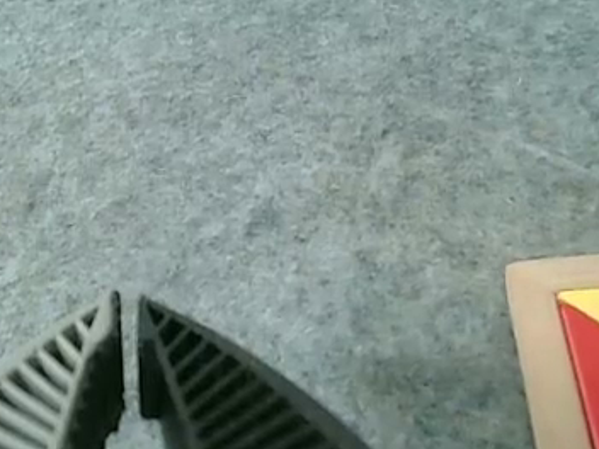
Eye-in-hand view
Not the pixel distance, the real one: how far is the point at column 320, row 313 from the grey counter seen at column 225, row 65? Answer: ~10.3 cm
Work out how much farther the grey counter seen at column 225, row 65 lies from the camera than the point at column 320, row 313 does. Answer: ~6.0 cm
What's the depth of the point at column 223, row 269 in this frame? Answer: ~21.6 cm
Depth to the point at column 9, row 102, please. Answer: ~28.0 cm
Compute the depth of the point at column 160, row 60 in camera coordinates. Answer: ~27.2 cm
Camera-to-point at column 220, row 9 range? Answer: ~27.9 cm
